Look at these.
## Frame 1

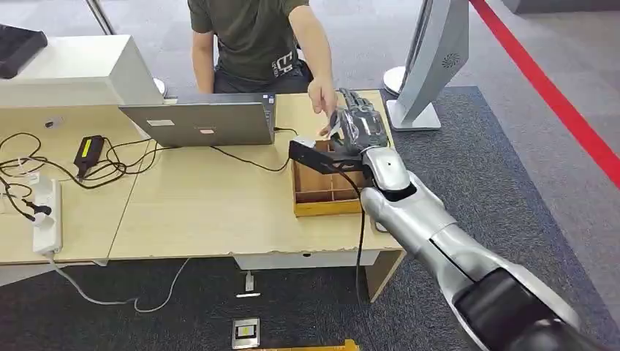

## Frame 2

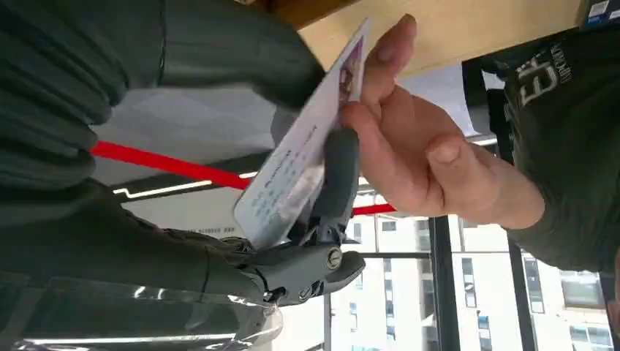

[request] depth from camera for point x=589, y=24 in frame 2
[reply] 45.1 cm
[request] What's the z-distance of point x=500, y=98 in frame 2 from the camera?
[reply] 96.6 cm
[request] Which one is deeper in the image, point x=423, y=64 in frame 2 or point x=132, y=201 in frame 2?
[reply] point x=132, y=201 in frame 2
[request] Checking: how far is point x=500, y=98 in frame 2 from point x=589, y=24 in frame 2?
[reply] 54.8 cm
